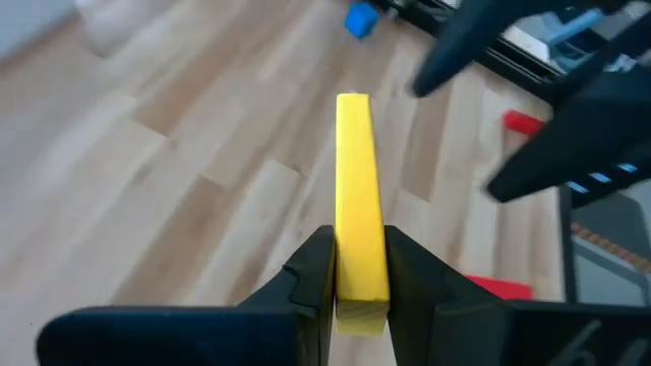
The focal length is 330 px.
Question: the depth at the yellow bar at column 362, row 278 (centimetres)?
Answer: 8.6

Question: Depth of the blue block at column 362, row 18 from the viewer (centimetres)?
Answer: 44.2

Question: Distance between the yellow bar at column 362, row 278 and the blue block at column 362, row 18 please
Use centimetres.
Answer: 43.6

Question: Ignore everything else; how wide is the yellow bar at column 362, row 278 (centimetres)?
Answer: 1.3

